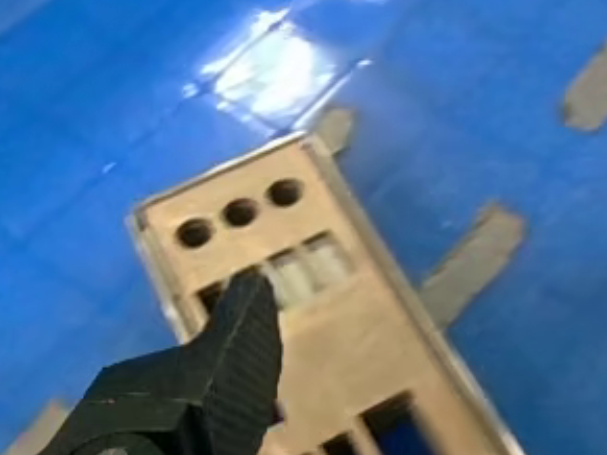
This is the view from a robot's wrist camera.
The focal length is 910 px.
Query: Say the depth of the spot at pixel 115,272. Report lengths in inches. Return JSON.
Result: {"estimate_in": 8.4}
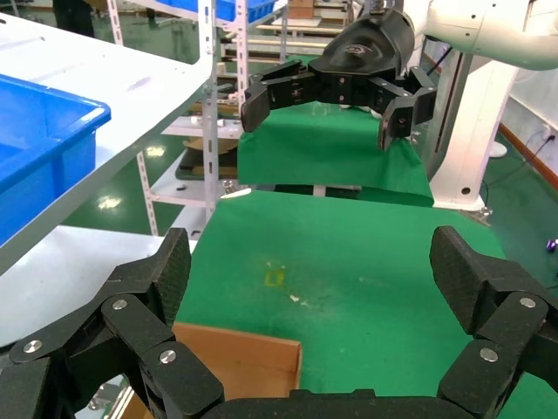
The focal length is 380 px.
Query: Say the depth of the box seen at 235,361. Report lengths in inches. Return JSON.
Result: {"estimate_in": 21.6}
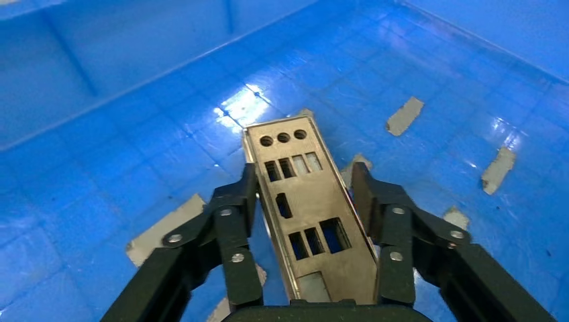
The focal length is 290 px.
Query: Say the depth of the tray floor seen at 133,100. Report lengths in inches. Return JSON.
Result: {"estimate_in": 8.0}
